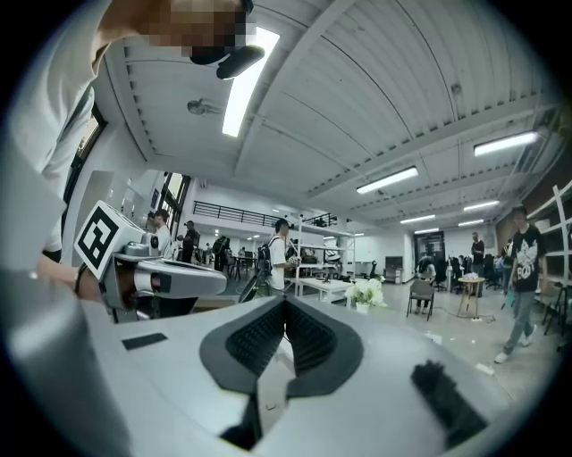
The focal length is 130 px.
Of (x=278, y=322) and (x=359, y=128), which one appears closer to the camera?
(x=278, y=322)

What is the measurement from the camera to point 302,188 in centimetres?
332.8

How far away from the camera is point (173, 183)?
149.72 inches

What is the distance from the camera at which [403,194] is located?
9.737ft

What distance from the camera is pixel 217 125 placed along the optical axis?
1503 millimetres

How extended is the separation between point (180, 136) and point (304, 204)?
10.589 ft

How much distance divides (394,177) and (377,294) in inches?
90.08

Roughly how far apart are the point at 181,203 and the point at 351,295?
6675 mm

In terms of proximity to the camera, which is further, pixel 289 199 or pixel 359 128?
pixel 289 199

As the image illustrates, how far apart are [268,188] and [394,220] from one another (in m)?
4.739

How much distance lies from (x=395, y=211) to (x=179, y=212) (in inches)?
335.20

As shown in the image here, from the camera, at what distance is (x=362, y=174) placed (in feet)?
7.242

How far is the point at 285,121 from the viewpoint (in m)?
1.524

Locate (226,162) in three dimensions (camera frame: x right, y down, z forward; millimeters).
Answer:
(-1222, -1291, 2328)

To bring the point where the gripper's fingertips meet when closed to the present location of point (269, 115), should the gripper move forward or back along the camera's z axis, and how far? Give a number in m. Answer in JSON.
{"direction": "forward", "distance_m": 1.320}

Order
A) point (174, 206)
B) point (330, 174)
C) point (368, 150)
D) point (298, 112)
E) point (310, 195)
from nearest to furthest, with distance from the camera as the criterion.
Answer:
point (298, 112), point (368, 150), point (330, 174), point (310, 195), point (174, 206)

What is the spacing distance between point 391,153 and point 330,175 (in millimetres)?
1280

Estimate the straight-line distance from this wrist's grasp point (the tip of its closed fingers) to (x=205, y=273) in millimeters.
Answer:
87

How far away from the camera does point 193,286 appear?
117 mm

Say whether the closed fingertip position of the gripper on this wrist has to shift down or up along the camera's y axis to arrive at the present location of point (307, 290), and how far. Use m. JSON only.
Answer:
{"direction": "down", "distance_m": 1.667}

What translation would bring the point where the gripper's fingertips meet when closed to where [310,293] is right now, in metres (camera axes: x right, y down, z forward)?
(0.607, 1.755, 3.411)

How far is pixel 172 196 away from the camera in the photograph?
3.912 metres

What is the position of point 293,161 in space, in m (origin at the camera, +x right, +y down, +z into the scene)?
(0.084, -1.267, 2.345)

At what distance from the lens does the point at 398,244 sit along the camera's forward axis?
4601 millimetres

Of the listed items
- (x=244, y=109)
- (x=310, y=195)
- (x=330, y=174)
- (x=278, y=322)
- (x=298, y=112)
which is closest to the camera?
(x=278, y=322)

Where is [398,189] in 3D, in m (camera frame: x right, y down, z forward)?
(2.792, -1.005, 2.809)

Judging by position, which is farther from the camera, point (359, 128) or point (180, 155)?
point (180, 155)
